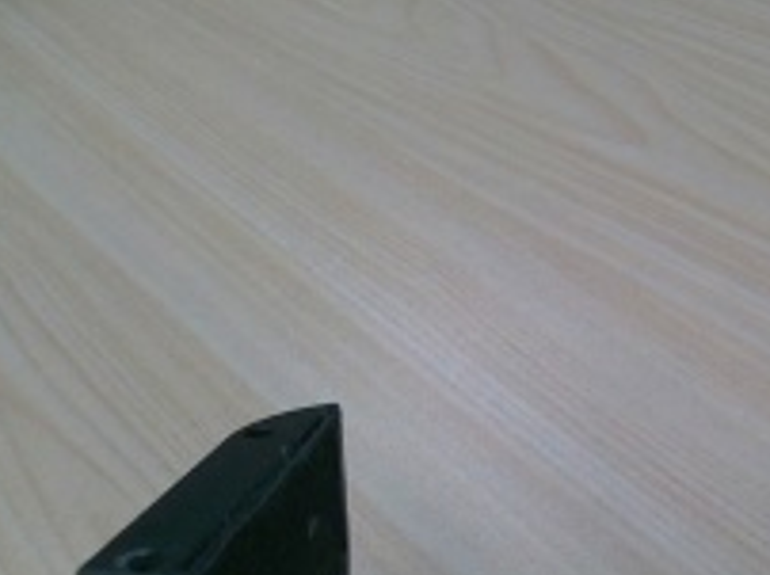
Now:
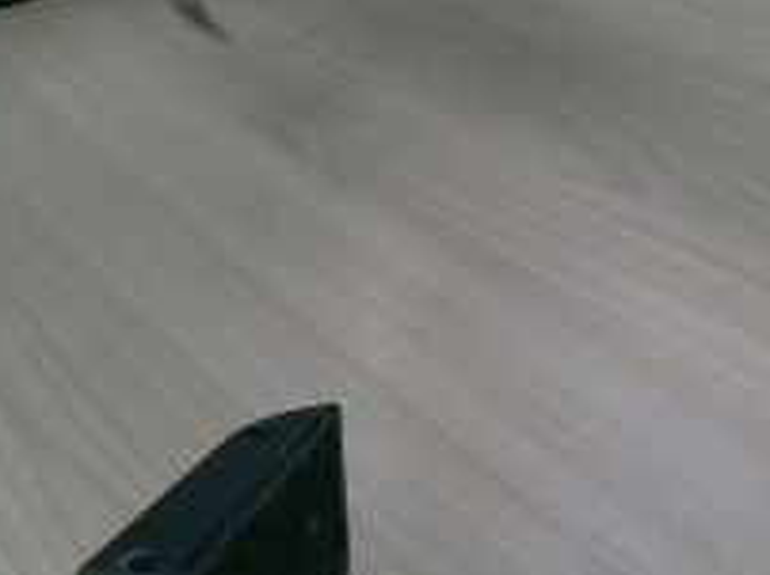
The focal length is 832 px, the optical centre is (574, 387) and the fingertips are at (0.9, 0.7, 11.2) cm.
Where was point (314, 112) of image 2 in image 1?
[299, 57]
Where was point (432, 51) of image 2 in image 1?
out of view
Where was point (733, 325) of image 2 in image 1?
[742, 282]
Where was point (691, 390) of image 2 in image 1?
[698, 350]
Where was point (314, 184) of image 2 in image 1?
[300, 133]
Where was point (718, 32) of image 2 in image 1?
out of view
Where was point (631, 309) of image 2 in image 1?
[635, 265]
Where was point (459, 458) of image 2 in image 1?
[454, 423]
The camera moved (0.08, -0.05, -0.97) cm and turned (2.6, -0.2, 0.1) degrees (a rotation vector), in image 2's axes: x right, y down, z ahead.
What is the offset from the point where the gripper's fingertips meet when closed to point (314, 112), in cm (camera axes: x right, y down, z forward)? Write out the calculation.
Same point in image 1: (299, 57)
Lens distortion: small
Corrected for the turn = (299, 57) rotated by (-2.6, 0.2, -0.1) degrees = (306, 101)
Disparity in y = 101 - 112 = -11 px
Pixels from centre = 101 - 387 = -286 px
Depth = (focal length * move down - pixels from centre * move ahead) / disparity = (832 * (-0.05) - (-286) * (-0.97)) / (-11) = (-41.6 - 277.42) / (-11) = -319.02 / (-11) = 29.0 cm
Right of the camera = (x - centre x) * depth / focal length = (314 - 574) * 29.0 / 832 = -9.1 cm
Down from the camera = (y - centre y) * depth / focal length = (112 - 387) * 29.0 / 832 = -9.6 cm
Offset = (right, down, depth) - fingertips = (-9.1, -9.6, 29.0) - (0.9, 0.7, 11.2) = (-10.0, -10.3, 17.8) cm
Is that point where the fingertips would close? no
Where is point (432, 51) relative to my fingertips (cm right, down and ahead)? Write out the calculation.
Same point in image 1: out of view, so can't triangulate
Depth ≈ 31.5 cm
Right of the camera = (x - centre x) * depth / focal length = (432 - 574) * 31.5 / 832 = -5.4 cm
Down from the camera = (y - centre y) * depth / focal length = (51 - 387) * 31.5 / 832 = -12.7 cm
Offset = (right, down, depth) - fingertips = (-5.4, -12.7, 31.5) - (0.9, 0.7, 11.2) = (-6.3, -13.4, 20.3) cm
Is that point where the fingertips would close? no
